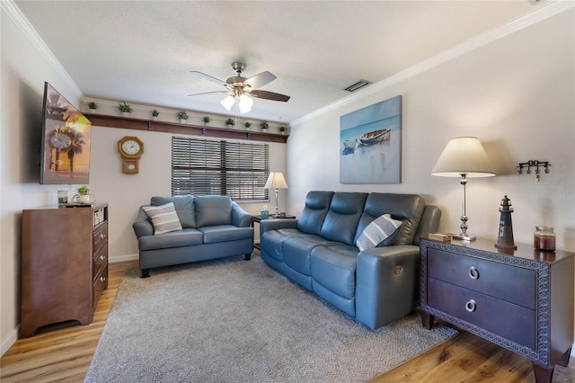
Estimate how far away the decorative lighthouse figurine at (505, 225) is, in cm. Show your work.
Opposite edges: (504, 195), (508, 249)
Physical size ≈ 38.1 cm
Size in pixels = sqrt((508 - 504)^2 + (249 - 195)^2) = 54 px
Focal length ≈ 260 px
Distance from the camera = focal length * physical size / size in pixels = 260 * 38.1 / 54 = 183.4 cm
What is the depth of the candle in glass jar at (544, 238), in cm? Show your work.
Opposite edges: (544, 226), (544, 251)
Physical size ≈ 16.0 cm
Size in pixels = 251 - 226 = 25 px
Distance from the camera = focal length * physical size / size in pixels = 260 * 16.0 / 25 = 166.4 cm
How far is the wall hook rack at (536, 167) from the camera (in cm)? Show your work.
Opposite edges: (517, 165), (550, 165)
Physical size ≈ 24.7 cm
Size in pixels = 550 - 517 = 33 px
Distance from the camera = focal length * physical size / size in pixels = 260 * 24.7 / 33 = 194.6 cm
